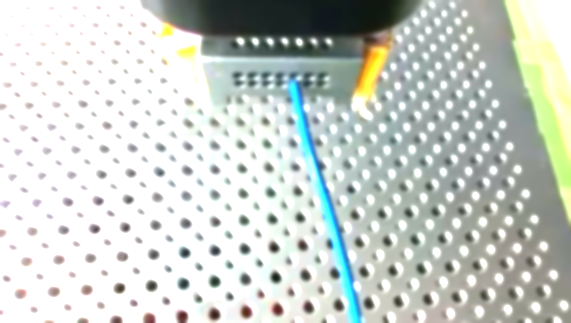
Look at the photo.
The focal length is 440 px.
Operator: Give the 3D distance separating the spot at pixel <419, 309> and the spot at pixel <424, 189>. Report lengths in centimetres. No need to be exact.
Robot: Roughly 9 centimetres
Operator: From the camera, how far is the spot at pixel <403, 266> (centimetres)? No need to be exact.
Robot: Roughly 30 centimetres
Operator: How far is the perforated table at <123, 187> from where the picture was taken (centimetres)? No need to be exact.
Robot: Roughly 31 centimetres
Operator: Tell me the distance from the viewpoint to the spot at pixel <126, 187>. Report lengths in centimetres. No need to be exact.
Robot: Roughly 31 centimetres
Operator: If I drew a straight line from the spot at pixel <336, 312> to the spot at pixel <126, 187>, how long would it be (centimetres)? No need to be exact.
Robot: Roughly 17 centimetres
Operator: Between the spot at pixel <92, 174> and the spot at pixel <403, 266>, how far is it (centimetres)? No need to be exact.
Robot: Roughly 23 centimetres
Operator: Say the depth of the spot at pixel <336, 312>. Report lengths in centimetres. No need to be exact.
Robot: Roughly 29 centimetres
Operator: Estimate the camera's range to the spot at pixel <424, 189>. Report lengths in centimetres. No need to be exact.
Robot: Roughly 33 centimetres
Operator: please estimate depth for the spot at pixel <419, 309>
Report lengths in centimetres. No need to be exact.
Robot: Roughly 29 centimetres
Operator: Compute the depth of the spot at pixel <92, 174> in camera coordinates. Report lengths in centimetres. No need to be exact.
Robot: Roughly 32 centimetres
